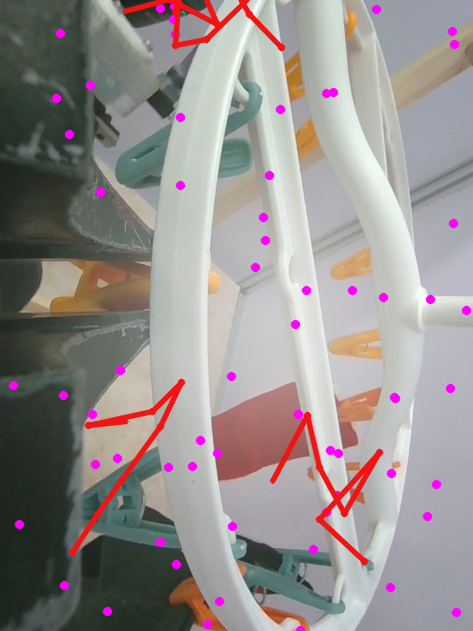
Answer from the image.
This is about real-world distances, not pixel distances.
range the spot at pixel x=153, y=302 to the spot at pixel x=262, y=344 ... 758 millimetres.
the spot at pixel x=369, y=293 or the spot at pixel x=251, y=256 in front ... The spot at pixel x=369, y=293.
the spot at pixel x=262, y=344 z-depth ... 851 millimetres.
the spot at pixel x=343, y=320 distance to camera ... 744 millimetres.
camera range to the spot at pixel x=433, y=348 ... 587 millimetres.
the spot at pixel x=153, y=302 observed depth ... 98 millimetres.
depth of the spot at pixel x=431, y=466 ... 496 millimetres.
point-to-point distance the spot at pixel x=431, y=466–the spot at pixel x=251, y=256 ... 586 millimetres.
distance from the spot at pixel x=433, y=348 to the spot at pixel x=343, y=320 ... 182 millimetres.
